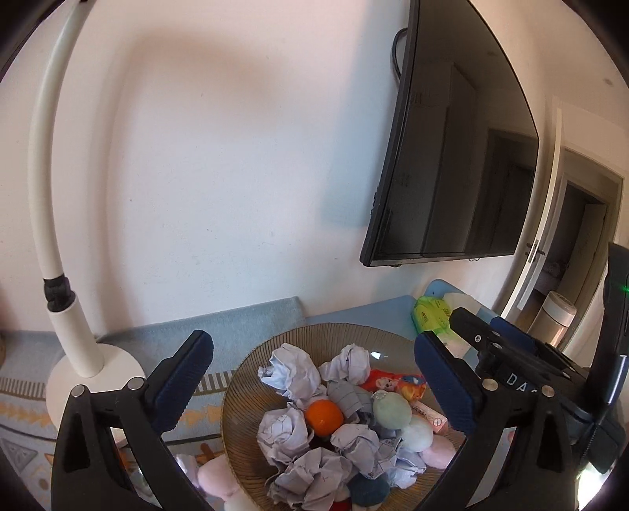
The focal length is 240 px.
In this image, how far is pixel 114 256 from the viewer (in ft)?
0.723

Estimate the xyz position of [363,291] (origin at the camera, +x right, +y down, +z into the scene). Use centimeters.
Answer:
(10.5, 5.8, 48.2)

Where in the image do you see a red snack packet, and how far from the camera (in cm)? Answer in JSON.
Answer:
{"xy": [397, 383], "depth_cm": 24.1}

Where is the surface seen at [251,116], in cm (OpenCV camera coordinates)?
(-6.9, -16.8, 23.5)

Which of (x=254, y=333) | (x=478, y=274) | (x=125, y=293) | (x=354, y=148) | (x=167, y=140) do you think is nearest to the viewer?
(x=167, y=140)

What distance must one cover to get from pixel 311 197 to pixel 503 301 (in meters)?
1.903

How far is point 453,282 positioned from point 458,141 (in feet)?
1.909

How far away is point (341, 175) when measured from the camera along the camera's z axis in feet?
1.090

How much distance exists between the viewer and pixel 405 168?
25.0 cm

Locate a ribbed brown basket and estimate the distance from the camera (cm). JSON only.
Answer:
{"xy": [252, 374], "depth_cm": 22.2}

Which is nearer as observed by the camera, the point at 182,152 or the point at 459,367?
the point at 459,367

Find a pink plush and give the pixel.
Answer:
(216, 480)

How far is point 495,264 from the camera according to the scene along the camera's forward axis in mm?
1014

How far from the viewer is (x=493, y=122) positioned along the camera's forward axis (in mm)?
316

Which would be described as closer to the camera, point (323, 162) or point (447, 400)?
point (447, 400)

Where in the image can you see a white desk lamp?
[43, 177]

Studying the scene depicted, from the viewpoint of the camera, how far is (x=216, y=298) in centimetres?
32.1

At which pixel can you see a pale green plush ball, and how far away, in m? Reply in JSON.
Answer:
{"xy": [391, 411], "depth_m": 0.177}

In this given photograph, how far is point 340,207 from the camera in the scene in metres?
0.358

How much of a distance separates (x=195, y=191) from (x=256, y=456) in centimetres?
28.2

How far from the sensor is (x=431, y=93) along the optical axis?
0.219m

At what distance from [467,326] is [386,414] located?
10.6 centimetres
